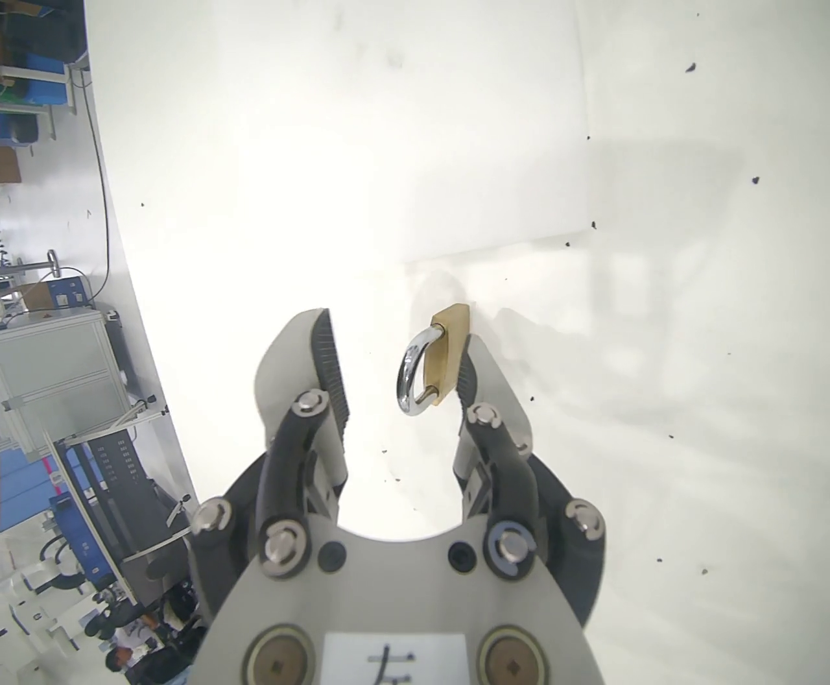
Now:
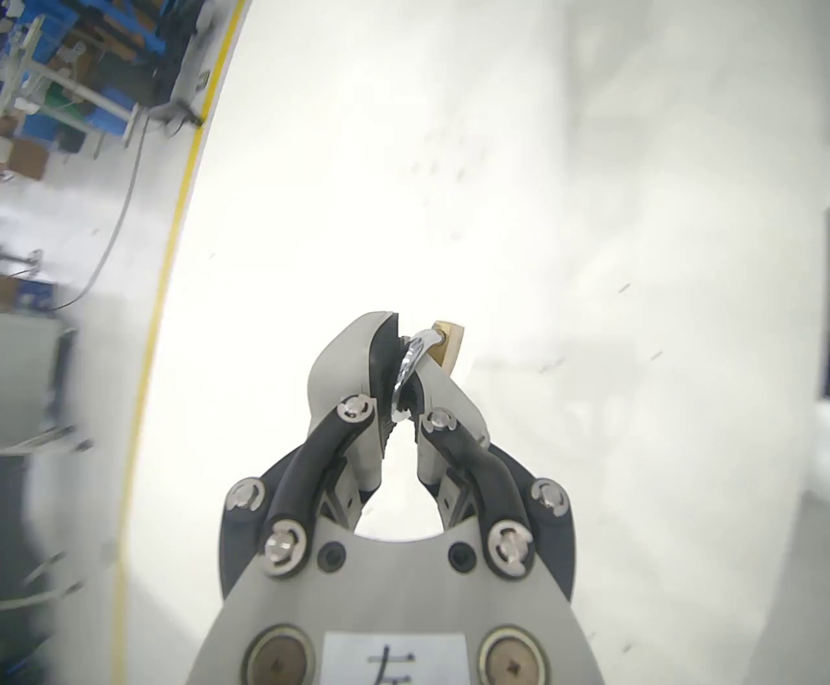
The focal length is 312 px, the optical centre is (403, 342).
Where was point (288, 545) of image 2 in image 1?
on the gripper
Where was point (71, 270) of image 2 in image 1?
[87, 259]
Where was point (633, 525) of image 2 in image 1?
[714, 437]
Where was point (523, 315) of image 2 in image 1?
[524, 163]
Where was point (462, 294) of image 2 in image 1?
[427, 155]
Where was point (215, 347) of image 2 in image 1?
[186, 309]
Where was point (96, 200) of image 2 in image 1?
[74, 180]
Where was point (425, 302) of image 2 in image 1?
[379, 185]
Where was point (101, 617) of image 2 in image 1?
hidden
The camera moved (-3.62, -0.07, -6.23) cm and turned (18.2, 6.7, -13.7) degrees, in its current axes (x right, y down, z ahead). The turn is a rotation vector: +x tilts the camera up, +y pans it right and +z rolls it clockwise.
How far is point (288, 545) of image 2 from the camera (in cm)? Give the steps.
In image 1: it moves with the camera, so can't triangulate
Estimated depth ≈ 5.9 cm
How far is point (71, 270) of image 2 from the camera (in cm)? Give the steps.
In image 1: (87, 259)
Lens distortion: too large to triangulate
Estimated depth ≈ 249.4 cm
